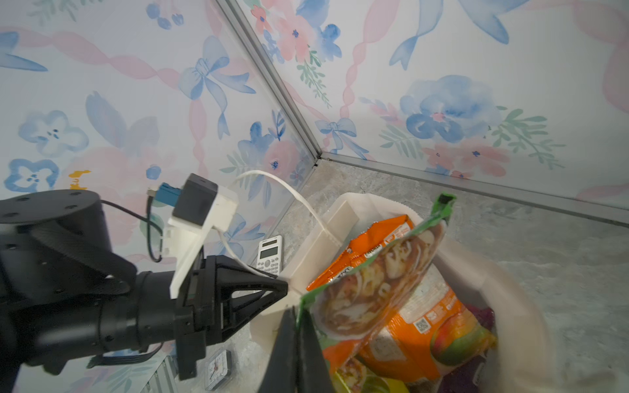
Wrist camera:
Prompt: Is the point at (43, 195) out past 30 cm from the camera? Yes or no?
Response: no

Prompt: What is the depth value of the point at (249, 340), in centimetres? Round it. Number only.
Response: 51

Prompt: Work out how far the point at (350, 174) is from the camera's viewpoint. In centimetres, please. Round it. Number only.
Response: 63

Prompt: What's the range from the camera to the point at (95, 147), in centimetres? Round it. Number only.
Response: 40

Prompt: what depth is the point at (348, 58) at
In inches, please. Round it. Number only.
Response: 17

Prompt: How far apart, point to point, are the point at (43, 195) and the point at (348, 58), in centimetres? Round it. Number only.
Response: 47

